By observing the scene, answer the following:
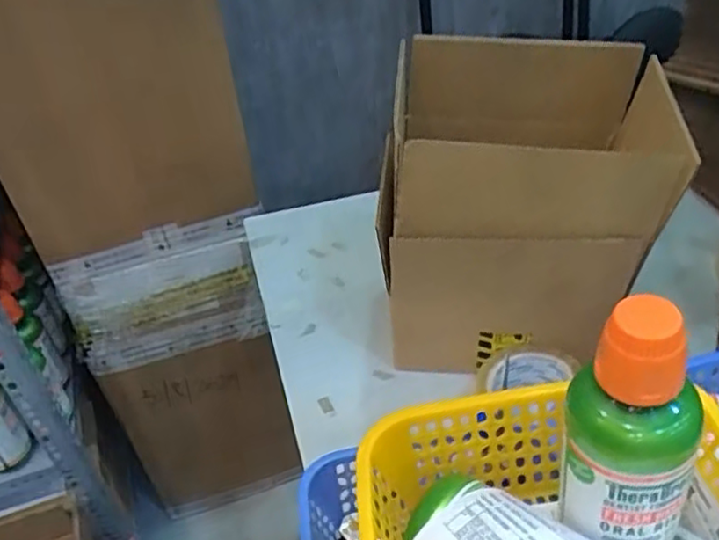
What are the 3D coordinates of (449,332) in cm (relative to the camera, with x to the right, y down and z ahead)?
(8.1, 5.6, 60.1)

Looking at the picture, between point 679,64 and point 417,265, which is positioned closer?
point 417,265

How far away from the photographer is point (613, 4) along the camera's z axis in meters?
1.218

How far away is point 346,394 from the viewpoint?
0.654m

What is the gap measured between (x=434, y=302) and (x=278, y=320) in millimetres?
196

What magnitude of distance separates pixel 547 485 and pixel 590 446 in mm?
120

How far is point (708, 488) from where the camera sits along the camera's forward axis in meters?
0.397

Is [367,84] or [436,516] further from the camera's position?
[367,84]

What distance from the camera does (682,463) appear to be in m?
0.329

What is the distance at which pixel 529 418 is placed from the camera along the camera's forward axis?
1.434ft

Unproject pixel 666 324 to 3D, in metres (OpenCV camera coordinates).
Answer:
(0.137, 0.025, 0.297)

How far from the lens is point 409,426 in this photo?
434mm

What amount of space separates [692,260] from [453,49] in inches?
15.76

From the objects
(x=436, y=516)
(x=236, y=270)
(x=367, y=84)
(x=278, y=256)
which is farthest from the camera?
(x=367, y=84)

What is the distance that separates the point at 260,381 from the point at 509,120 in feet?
2.143

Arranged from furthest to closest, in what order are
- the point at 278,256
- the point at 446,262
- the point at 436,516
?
the point at 278,256 > the point at 446,262 > the point at 436,516

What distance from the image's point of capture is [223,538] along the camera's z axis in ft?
4.317

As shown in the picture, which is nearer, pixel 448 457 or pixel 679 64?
pixel 448 457

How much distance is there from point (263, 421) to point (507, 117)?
2.366 ft

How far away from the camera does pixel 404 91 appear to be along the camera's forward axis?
0.572m

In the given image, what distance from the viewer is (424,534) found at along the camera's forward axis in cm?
38.1

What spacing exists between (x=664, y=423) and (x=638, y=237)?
0.702ft

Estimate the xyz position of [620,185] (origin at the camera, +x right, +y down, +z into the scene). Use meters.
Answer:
(0.189, -0.062, 0.485)
